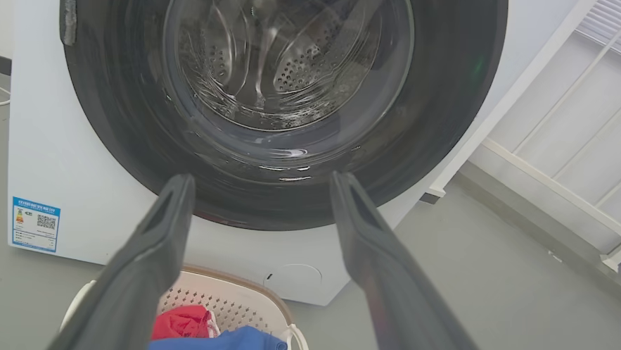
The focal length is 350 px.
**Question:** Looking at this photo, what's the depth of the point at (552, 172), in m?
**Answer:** 1.821

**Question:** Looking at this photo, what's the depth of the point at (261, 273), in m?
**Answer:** 0.656

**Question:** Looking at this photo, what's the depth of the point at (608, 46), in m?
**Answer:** 1.566

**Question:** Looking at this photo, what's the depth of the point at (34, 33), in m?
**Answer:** 0.344

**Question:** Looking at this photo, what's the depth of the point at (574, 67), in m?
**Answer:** 1.664

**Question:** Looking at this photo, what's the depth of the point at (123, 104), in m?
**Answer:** 0.386

